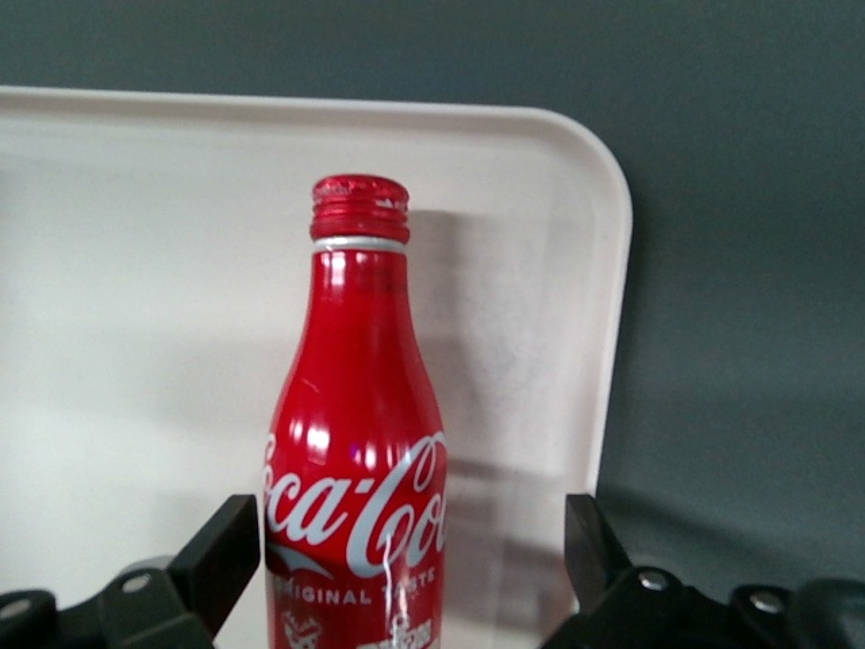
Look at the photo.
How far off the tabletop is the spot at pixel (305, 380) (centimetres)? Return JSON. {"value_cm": 5}
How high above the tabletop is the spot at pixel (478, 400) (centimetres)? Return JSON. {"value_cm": 0}
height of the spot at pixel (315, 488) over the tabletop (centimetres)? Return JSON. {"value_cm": 6}
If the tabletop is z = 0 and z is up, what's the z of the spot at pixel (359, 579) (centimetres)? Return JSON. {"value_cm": 6}
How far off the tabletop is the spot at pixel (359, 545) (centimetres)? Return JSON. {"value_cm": 6}
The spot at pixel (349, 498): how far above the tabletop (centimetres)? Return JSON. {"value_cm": 6}
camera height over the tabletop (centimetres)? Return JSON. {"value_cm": 18}
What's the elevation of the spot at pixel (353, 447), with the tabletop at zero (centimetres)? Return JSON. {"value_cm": 6}
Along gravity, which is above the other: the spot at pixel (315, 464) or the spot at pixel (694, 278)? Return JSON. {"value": "spot at pixel (315, 464)"}
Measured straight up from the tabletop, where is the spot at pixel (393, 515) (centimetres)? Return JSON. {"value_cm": 5}
